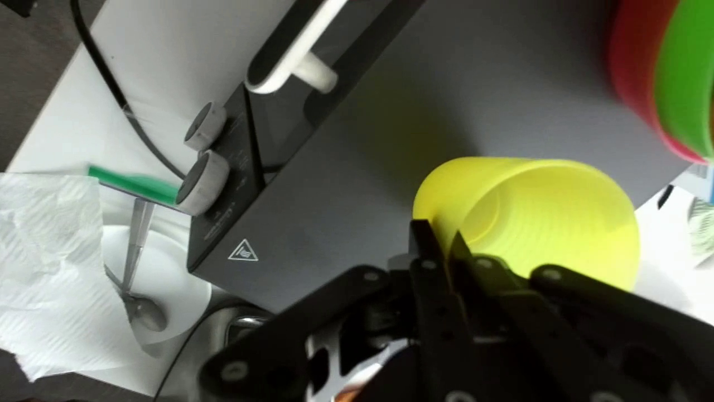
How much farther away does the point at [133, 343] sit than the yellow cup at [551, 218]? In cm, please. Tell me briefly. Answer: by 29.1 centimeters
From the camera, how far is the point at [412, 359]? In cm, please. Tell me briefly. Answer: 9.0 centimeters or so.
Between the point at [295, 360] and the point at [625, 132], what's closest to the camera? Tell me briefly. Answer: The point at [295, 360], I think.
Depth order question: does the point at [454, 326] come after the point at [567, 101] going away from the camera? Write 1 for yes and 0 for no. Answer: 0
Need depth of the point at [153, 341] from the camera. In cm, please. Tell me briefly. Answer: Roughly 51.0 centimeters.
